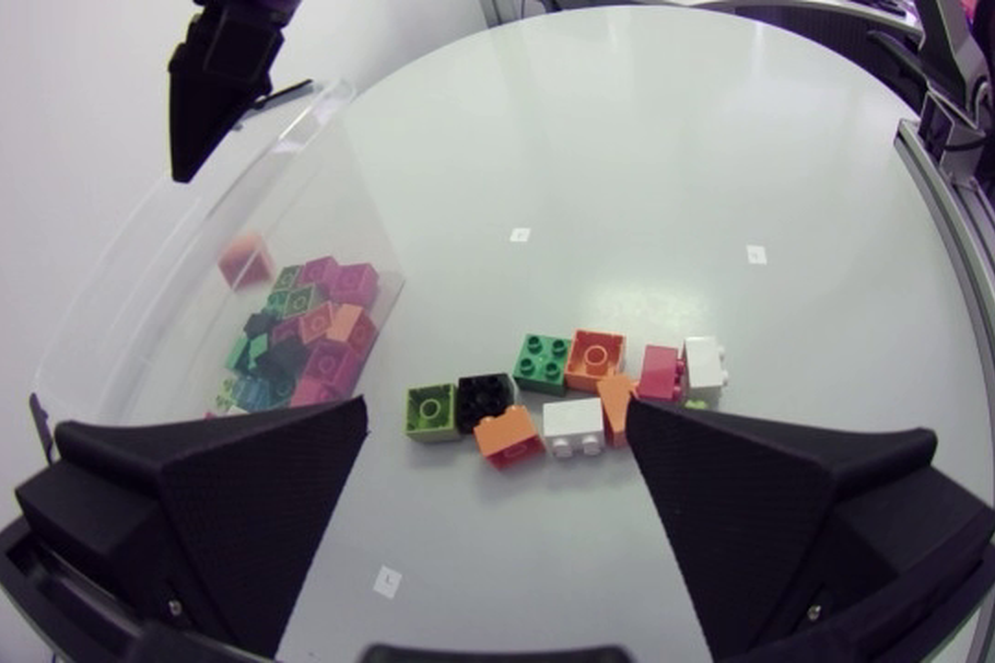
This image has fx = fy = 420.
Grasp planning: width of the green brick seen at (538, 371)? about 2.8 cm
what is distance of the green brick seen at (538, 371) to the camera about 24.8 cm
